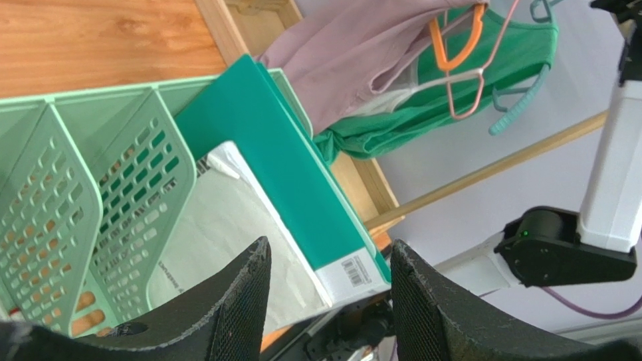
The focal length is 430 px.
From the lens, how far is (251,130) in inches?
15.73

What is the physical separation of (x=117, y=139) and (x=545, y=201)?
73.6 cm

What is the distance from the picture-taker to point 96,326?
1.610 ft

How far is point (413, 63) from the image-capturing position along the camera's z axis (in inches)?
24.34

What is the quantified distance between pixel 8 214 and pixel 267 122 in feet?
0.80

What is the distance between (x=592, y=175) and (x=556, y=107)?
0.38 m

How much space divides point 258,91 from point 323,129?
0.30 m

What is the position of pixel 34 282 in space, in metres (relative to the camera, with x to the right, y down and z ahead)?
(-0.268, 0.096, 0.406)

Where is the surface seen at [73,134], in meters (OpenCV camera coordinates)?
(-0.202, -0.037, 0.356)

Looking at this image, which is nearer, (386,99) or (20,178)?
(20,178)

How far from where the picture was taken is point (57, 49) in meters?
0.61

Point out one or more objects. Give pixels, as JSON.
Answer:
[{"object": "orange hanger", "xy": [477, 25]}, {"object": "pink hanger", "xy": [503, 35]}]

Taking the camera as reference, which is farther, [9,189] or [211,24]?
[211,24]

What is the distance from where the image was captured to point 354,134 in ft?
2.36

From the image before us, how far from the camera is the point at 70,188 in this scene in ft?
0.99

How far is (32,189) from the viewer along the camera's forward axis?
34.0cm

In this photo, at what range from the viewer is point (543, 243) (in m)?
0.46

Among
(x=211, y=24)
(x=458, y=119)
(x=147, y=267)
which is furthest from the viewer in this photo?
(x=211, y=24)
